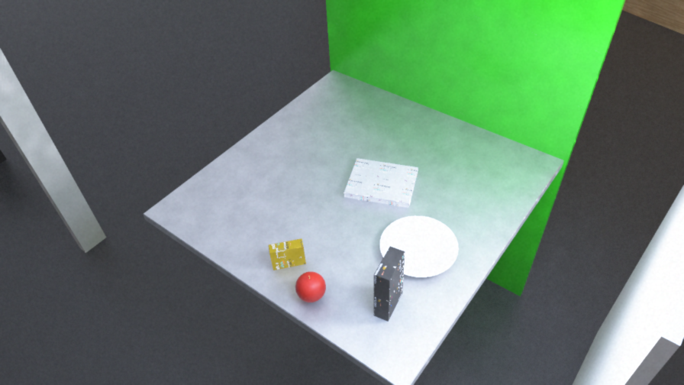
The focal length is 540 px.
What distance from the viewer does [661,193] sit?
2.555m

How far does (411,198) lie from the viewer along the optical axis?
62.00 inches

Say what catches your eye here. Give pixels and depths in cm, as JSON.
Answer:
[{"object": "plate", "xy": [421, 244], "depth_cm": 145.1}, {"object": "box", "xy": [388, 283], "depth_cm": 118.0}]

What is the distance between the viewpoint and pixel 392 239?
1461 mm

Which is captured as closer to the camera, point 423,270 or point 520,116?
point 423,270

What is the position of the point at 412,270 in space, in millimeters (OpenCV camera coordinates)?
(182, 202, 1382)

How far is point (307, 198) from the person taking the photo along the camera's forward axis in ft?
5.232

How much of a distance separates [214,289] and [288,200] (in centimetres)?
88.1

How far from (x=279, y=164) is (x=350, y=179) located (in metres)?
0.249

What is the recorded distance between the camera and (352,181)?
1.606 m

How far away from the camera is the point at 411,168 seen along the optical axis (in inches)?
64.35

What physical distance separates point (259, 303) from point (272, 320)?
0.099 m

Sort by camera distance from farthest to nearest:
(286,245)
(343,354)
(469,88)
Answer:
(469,88)
(286,245)
(343,354)

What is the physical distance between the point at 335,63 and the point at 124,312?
1333 mm

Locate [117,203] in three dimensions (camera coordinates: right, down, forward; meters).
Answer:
(-1.119, 0.055, 2.664)

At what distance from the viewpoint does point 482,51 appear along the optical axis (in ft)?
5.278

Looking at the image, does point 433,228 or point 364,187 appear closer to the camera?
point 433,228

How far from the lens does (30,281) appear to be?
2.352m
